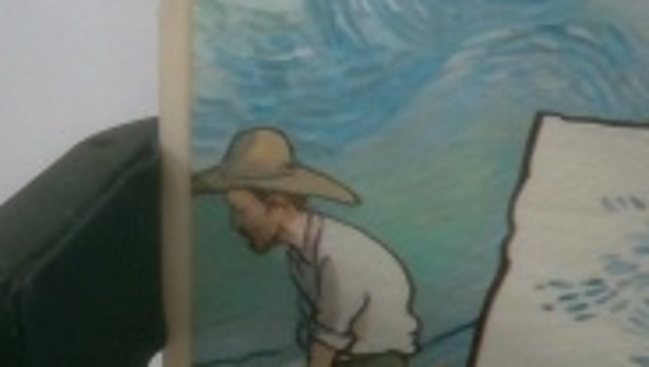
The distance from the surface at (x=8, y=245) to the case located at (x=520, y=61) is 5 centimeters.
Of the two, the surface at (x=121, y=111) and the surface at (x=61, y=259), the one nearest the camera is the surface at (x=61, y=259).
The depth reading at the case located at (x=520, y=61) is 7 centimeters.
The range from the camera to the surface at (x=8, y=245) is 7 centimeters.
